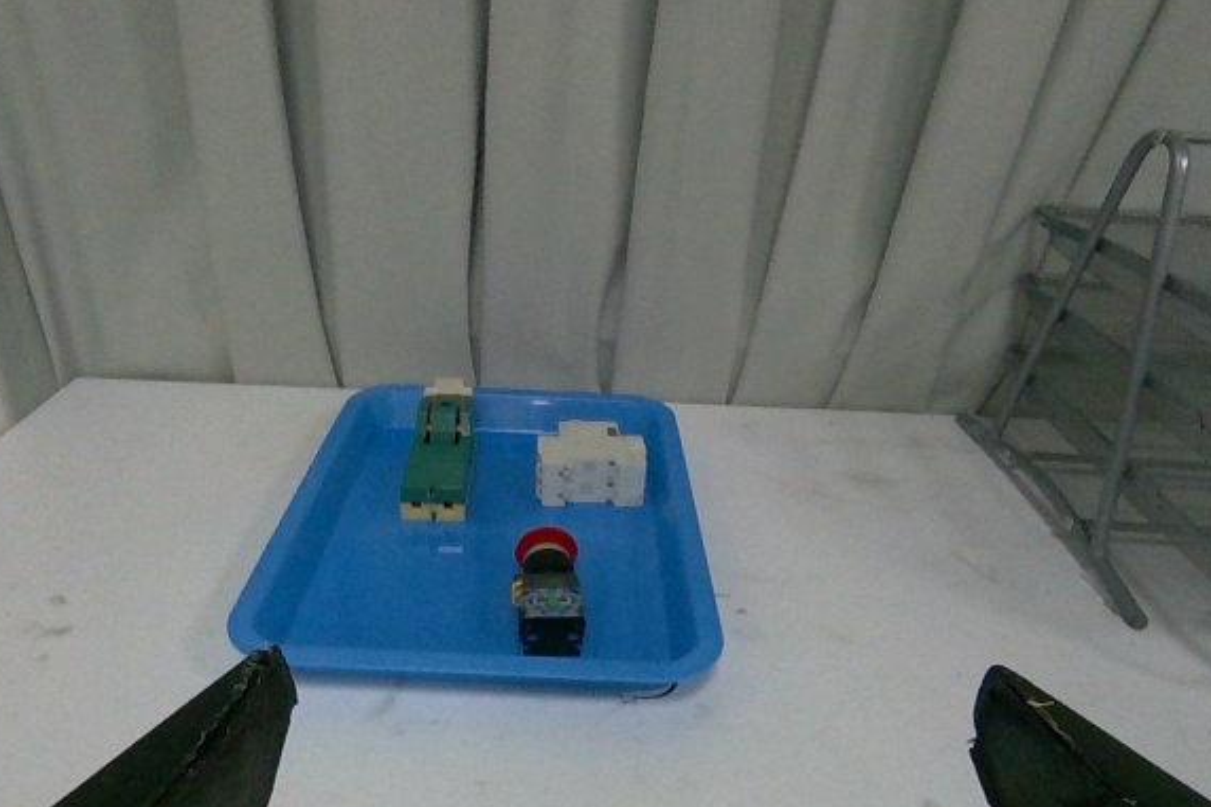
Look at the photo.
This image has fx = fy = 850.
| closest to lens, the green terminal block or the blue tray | The blue tray. |
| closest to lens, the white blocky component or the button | The button. |
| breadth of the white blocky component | 7.6 cm. |
